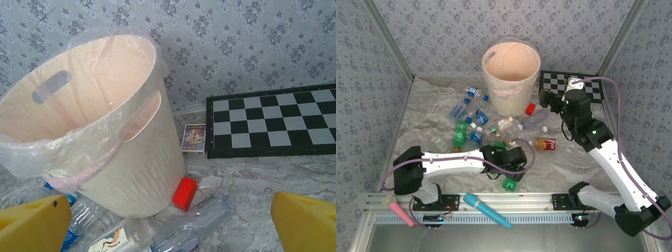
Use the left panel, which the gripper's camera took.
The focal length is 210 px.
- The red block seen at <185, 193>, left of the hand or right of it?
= right
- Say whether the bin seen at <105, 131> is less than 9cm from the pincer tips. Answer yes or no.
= No.
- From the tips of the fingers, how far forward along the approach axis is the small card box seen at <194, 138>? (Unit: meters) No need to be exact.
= 0.40
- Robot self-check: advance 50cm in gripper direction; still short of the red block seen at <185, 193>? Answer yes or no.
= No.
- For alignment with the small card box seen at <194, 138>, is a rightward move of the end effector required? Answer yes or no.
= Yes.
